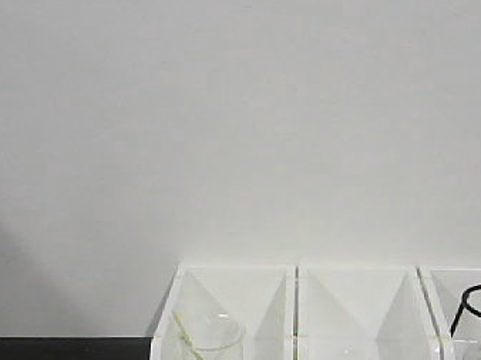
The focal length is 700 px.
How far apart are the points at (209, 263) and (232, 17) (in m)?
0.309
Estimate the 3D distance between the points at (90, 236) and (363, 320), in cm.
37.5
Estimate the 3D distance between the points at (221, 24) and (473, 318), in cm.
48.7
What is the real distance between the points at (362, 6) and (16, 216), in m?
0.506
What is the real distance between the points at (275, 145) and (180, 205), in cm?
14.5
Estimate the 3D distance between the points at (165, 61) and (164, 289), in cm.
29.8
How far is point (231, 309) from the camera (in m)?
0.936
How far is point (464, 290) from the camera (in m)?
0.907
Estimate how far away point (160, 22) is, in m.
0.796
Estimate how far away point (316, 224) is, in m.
0.899
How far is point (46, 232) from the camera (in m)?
0.907
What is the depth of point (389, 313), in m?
0.934
